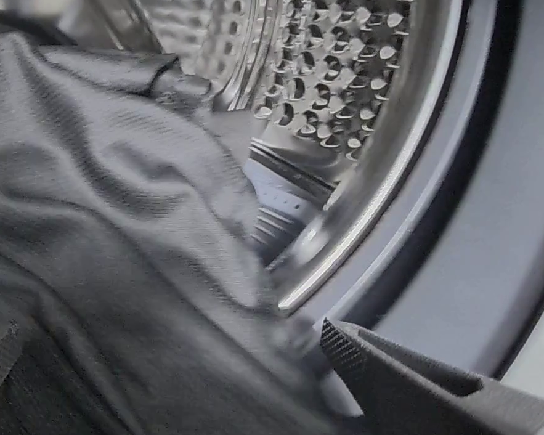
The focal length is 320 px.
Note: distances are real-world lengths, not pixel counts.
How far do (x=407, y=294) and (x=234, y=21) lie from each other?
31.7 centimetres

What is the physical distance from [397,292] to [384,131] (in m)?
0.076

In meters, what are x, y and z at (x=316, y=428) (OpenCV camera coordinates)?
(0.018, 0.067, 0.099)

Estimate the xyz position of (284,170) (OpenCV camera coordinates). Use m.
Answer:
(0.012, -0.040, 0.288)

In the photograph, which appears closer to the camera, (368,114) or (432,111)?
(432,111)

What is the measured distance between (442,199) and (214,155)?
9.6cm

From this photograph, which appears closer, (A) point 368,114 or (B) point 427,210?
(B) point 427,210

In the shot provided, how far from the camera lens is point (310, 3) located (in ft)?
0.853

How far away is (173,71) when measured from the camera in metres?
0.116

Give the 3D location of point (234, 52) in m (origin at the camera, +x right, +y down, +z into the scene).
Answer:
(-0.033, -0.178, 0.321)

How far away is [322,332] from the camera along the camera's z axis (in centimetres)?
12.1

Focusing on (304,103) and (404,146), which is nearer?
(404,146)

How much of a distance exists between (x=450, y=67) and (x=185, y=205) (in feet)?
0.402

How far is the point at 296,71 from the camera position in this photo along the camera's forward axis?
29.0cm

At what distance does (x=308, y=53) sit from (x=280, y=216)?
0.159 metres

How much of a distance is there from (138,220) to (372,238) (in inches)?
3.72

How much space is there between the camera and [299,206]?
22.5 cm

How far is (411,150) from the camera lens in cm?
13.9

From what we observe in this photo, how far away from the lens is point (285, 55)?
0.294m

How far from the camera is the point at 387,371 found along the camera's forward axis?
0.271 feet

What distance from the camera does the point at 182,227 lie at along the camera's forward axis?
0.360ft
